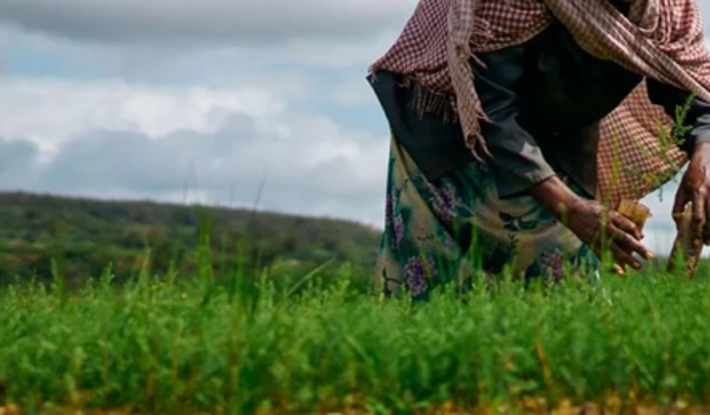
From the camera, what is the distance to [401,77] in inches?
262

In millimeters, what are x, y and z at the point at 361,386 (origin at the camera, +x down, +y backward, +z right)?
(459, -4106, 17)

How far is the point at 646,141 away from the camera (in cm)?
679

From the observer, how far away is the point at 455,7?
20.4 ft

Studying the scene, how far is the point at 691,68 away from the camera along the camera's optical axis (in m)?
6.65

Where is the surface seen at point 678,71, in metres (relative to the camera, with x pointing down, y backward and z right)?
(-0.56, -6.54, 1.34)

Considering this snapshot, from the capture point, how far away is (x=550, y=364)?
4.13 m

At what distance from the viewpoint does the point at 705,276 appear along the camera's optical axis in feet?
17.5

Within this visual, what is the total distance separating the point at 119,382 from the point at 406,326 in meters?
0.86

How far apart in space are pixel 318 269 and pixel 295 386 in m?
1.12

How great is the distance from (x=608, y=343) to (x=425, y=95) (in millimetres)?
2479

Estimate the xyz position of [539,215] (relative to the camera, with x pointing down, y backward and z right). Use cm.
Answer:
(3, -641, 74)

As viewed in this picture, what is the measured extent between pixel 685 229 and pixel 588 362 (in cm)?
201

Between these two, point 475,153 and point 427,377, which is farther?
point 475,153

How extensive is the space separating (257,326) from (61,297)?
108 cm

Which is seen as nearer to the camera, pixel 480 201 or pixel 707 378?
pixel 707 378

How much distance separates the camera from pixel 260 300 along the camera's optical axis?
4582 mm

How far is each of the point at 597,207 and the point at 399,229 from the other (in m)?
1.17

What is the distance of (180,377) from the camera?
162 inches

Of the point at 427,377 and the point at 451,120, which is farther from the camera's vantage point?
the point at 451,120

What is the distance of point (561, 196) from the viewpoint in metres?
5.94
